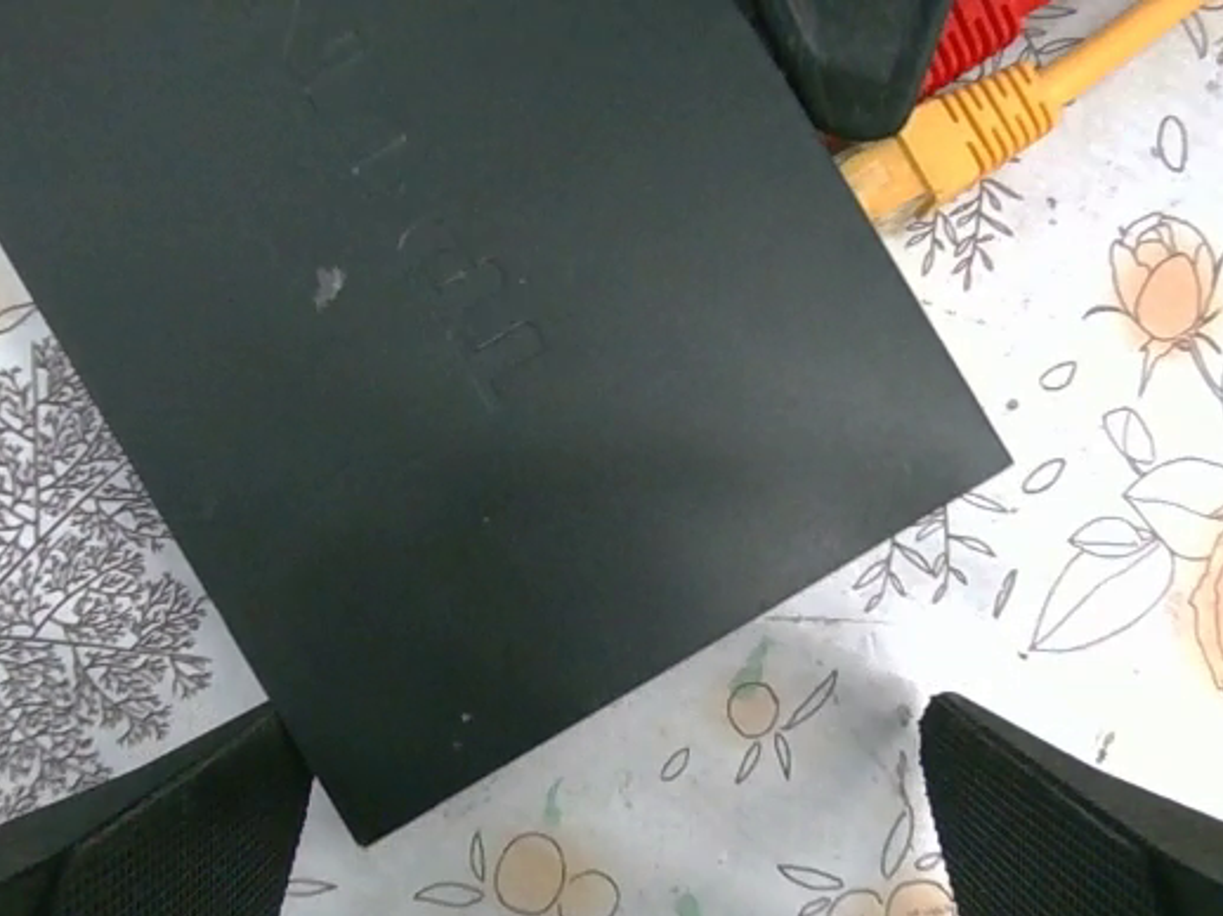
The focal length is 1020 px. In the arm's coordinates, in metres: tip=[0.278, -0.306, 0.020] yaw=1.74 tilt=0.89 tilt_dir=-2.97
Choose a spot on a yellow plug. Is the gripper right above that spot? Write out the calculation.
Yellow plug: at (976, 123)
Spot straight below the gripper: (623, 705)
Error right in the image: about 0.049 m
Error up in the image: about 0.082 m
Image right, in the arm's axes = (cos(yaw), sin(yaw)) = (cos(1.74), sin(1.74)) = (-0.168, 0.986)
Image up, in the arm's axes = (-sin(yaw), cos(yaw)) = (-0.986, -0.168)
Move = error right * image right + error up * image up = 0.049 * (-0.168, 0.986) + 0.082 * (-0.986, -0.168) = (-0.089, 0.035) m
New position = tip + move = (0.278, -0.306) + (-0.089, 0.035) = (0.189, -0.271) m
Distance to move = sqrt((-0.089)^2 + 0.035^2) = 0.096 m
Lined up (within 0.02 m)? 0.096 >= 0.02, so no
